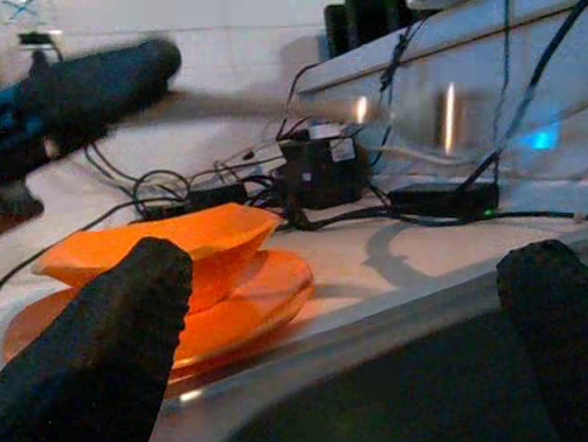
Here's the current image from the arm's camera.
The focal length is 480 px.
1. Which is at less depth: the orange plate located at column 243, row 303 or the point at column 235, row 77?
the orange plate located at column 243, row 303
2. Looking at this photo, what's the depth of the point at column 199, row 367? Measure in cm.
26.8cm
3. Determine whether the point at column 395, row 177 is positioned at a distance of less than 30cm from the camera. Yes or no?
no
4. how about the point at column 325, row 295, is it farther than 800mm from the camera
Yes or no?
no
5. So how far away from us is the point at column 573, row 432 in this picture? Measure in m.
0.073m
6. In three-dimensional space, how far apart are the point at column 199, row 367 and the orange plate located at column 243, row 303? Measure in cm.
9.2cm
